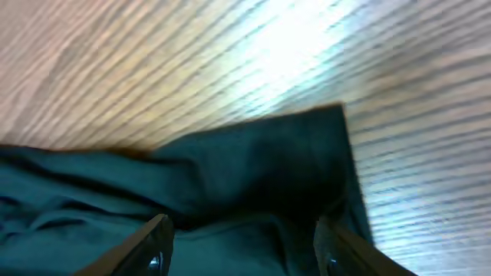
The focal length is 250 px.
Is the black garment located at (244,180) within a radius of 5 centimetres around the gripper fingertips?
No.
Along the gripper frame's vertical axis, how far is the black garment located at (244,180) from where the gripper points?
Down 3.1 centimetres.
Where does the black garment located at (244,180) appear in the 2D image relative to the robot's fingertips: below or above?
Above.
